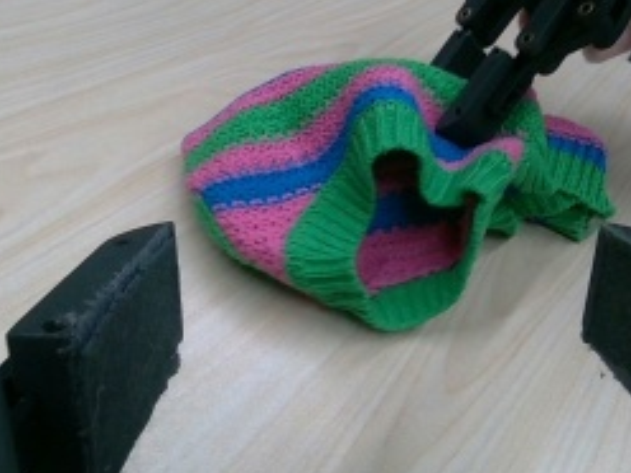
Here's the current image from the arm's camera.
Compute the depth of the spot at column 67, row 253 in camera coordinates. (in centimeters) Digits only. 20.3
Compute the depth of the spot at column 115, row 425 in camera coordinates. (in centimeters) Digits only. 7.6
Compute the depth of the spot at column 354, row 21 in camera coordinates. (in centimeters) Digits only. 38.6
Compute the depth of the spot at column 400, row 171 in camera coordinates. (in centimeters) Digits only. 20.6
